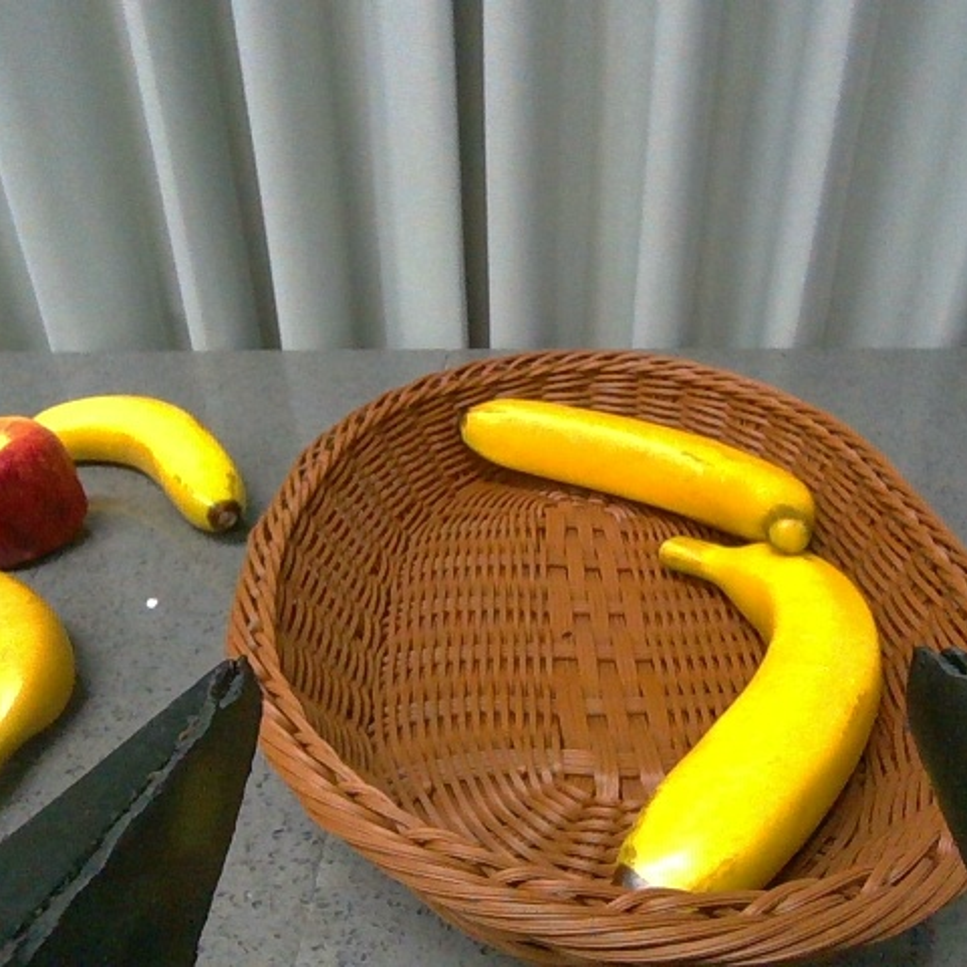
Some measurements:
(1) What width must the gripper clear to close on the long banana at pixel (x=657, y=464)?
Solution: 0.038 meters
